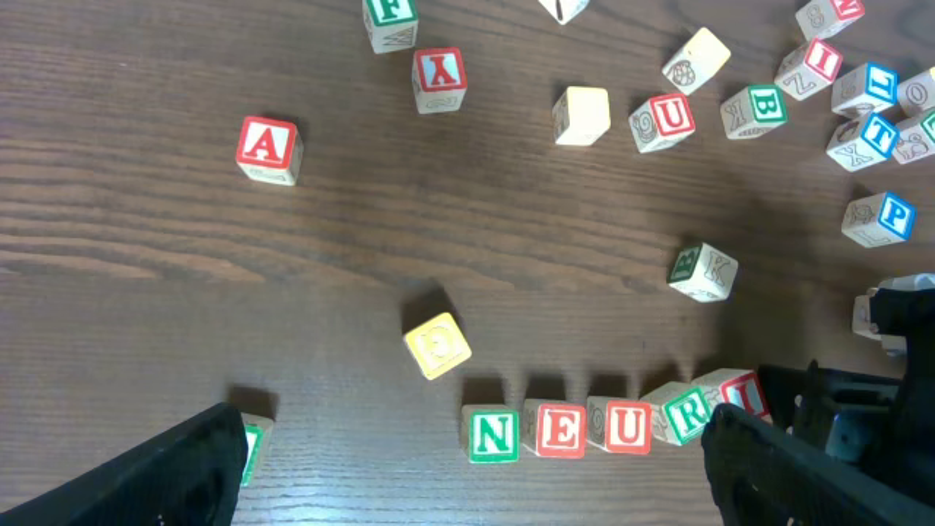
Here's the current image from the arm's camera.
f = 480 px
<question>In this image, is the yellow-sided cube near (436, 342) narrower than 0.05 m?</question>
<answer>yes</answer>
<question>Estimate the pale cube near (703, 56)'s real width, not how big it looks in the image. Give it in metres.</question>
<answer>about 0.029 m</answer>
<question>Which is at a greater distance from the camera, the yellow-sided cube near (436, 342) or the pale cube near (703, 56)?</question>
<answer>the pale cube</answer>
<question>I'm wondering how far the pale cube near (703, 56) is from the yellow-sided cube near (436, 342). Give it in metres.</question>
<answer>about 0.286 m</answer>
